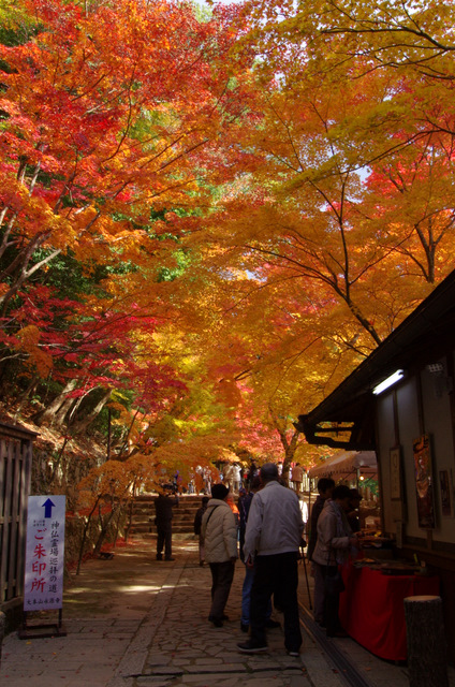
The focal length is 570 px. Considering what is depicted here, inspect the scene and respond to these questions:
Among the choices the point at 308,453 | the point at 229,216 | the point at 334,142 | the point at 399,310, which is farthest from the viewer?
the point at 308,453

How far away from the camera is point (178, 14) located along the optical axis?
34.9ft

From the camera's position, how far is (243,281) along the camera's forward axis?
443 inches

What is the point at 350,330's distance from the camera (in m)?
11.3

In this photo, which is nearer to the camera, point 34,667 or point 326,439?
point 34,667

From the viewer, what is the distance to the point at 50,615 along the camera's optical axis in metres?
8.41

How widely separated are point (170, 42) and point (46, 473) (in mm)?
10561

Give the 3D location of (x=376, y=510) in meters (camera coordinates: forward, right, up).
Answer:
(17.34, 4.54, -5.09)

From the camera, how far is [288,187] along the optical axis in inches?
301

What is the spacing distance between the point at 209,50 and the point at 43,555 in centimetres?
914

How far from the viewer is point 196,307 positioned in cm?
1184

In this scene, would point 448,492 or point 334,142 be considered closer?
point 448,492

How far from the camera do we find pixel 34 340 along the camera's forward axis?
30.1ft

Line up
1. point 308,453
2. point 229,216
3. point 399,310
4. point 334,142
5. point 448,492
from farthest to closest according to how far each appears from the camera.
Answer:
1. point 308,453
2. point 229,216
3. point 399,310
4. point 334,142
5. point 448,492

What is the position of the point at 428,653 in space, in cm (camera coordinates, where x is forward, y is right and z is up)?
(333, 118, -182)

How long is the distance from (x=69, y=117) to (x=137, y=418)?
11821 mm

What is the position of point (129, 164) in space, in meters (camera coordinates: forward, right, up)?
(10.77, -1.86, 3.39)

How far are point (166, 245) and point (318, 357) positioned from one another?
14.0 ft

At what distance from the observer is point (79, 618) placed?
27.2 feet

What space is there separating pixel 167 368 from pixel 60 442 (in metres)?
5.16

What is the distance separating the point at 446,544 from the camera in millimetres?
5781

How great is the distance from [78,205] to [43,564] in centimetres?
872

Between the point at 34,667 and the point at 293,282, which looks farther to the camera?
the point at 293,282
